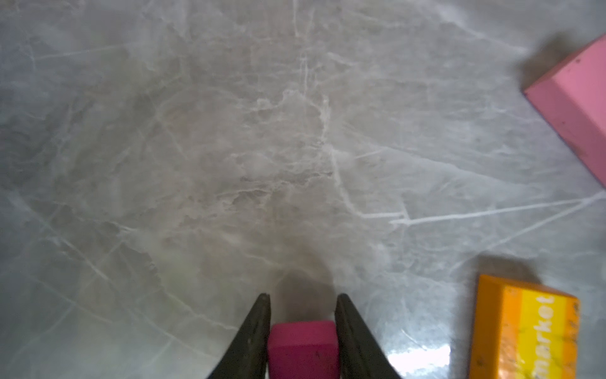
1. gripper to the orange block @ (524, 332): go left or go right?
Right.
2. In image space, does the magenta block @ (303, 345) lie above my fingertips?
No.
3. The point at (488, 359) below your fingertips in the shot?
Yes.
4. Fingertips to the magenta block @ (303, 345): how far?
About 1.5 cm.
